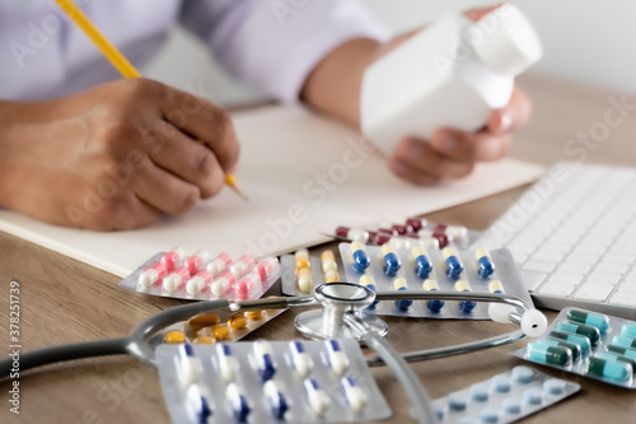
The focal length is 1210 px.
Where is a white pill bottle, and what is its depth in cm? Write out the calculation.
Location: (447, 77)
Edge pixels: (361, 122), (533, 28)
Size in pixels = sqrt((533 - 361)^2 + (122 - 28)^2) = 196 px
Physical size: about 12.5 cm
Distance = focal length * physical size / size in pixels = 1210 * 12.5 / 196 = 77.2 cm
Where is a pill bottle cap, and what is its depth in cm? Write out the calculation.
Location: (505, 41)
Edge pixels: (480, 21), (536, 61)
Size in pixels = sqrt((536 - 480)^2 + (61 - 21)^2) = 69 px
Physical size: about 4.2 cm
Distance = focal length * physical size / size in pixels = 1210 * 4.2 / 69 = 73.7 cm
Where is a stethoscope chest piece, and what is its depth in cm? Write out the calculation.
Location: (337, 311)
Edge pixels: (294, 322), (373, 302)
Size in pixels = sqrt((373 - 294)^2 + (322 - 302)^2) = 81 px
Physical size: about 3.8 cm
Distance = focal length * physical size / size in pixels = 1210 * 3.8 / 81 = 56.8 cm
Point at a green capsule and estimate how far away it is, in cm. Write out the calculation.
Location: (609, 368)
Edge pixels: (588, 364), (631, 373)
Size in pixels = sqrt((631 - 588)^2 + (373 - 364)^2) = 44 px
Physical size: about 2.0 cm
Distance = focal length * physical size / size in pixels = 1210 * 2.0 / 44 = 55.0 cm
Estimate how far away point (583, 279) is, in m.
0.640
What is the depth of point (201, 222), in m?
0.722
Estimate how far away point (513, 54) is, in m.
0.726
